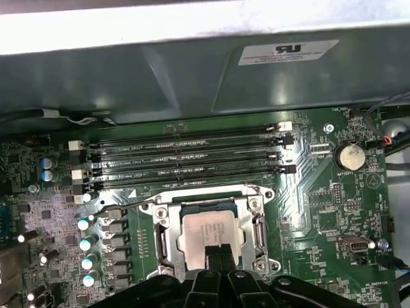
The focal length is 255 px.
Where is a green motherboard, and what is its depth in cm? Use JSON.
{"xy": [320, 219], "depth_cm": 19.7}
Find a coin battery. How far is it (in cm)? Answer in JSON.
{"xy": [349, 156], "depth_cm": 19.2}
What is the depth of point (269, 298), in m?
0.091
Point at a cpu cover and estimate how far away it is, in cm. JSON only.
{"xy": [257, 231], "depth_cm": 18.9}
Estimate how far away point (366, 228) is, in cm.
19.8
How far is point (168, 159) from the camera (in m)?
0.192
